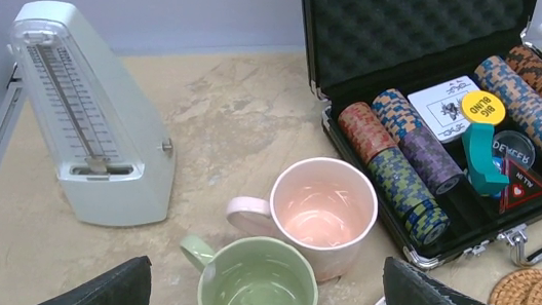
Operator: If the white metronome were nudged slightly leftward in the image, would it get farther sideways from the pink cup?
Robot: Yes.
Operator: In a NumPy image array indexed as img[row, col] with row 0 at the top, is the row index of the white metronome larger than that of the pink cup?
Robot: No.
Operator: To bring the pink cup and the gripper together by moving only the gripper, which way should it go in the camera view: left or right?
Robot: Right.
